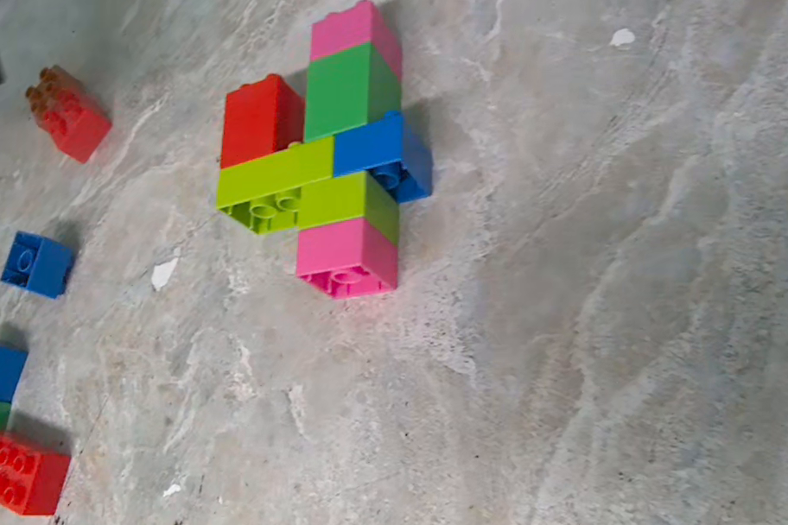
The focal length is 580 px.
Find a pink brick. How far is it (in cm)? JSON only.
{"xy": [356, 26], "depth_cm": 26.4}
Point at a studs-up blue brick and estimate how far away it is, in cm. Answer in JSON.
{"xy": [379, 148], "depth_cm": 24.0}
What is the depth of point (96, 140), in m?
0.382
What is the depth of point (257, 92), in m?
0.286
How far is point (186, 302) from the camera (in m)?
0.313
